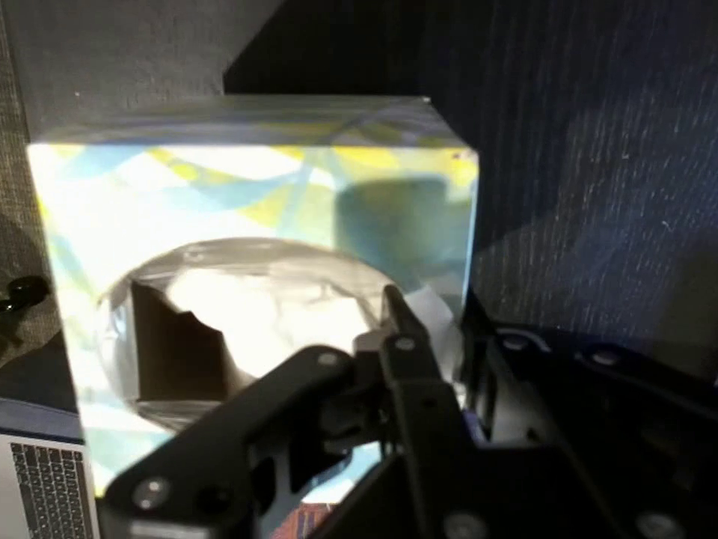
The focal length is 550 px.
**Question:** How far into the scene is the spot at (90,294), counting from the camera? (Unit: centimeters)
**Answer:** about 16cm

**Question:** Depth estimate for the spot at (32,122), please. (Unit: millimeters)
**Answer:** about 291mm

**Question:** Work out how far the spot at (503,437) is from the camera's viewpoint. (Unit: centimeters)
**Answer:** about 13cm

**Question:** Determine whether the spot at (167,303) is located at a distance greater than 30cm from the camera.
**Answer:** no

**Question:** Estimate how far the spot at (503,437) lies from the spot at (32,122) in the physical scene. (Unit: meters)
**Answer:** about 0.29m

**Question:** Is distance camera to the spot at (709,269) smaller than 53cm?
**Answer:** yes

